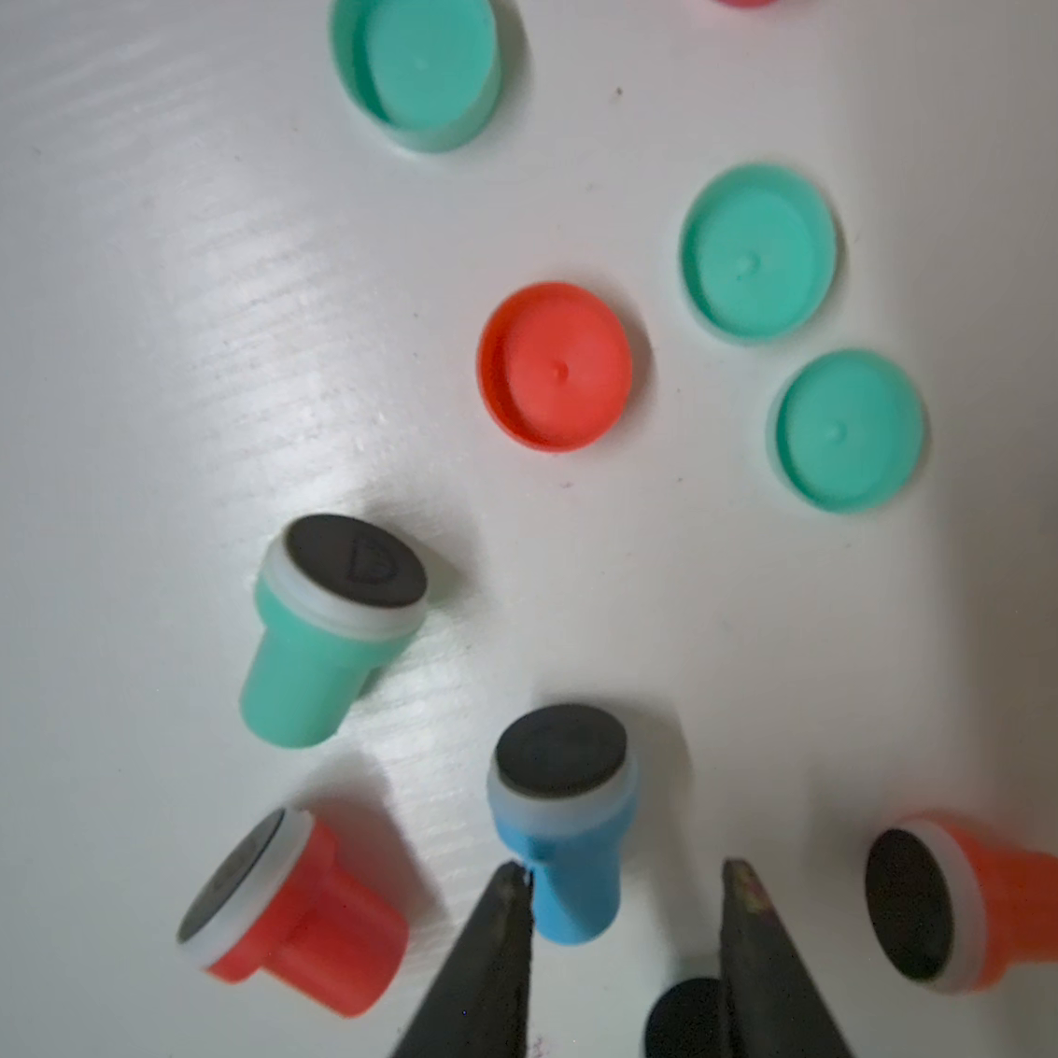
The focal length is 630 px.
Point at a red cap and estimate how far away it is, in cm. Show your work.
Pixel: (554, 366)
Opposite edges: (476, 367), (632, 367)
Size in pixels = 632 - 476 = 156 px
True size: about 2.7 cm
Depth = focal length * true size / size in pixels = 630 * 2.7 / 156 = 10.9 cm
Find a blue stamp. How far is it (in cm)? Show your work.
Pixel: (558, 824)
Opposite edges: (505, 845), (637, 801)
Size in pixels = sqrt((637 - 505)^2 + (845 - 801)^2) = 139 px
True size: about 2.3 cm
Depth = focal length * true size / size in pixels = 630 * 2.3 / 139 = 10.4 cm
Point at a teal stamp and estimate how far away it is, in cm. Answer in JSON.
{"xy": [334, 632], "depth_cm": 9.6}
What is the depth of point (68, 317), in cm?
11.0
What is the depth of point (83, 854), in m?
0.13
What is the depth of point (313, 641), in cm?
9.7
